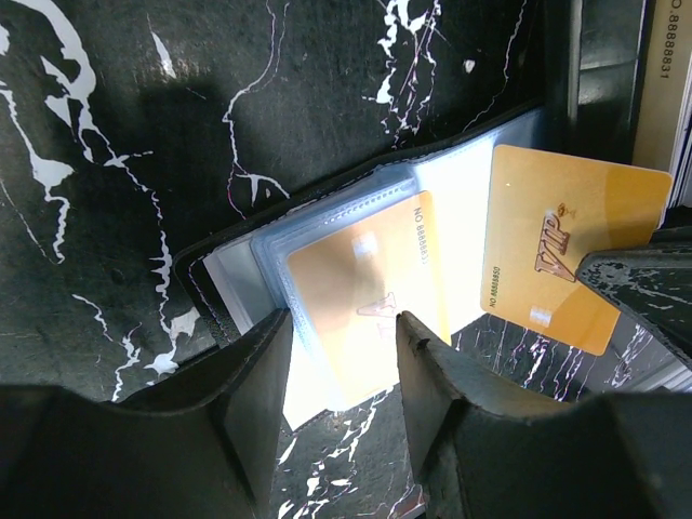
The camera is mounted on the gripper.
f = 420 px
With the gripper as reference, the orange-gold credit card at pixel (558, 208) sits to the right.
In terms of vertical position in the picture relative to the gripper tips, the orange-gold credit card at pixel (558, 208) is further up.
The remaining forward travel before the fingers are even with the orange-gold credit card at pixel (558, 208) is 30 mm.
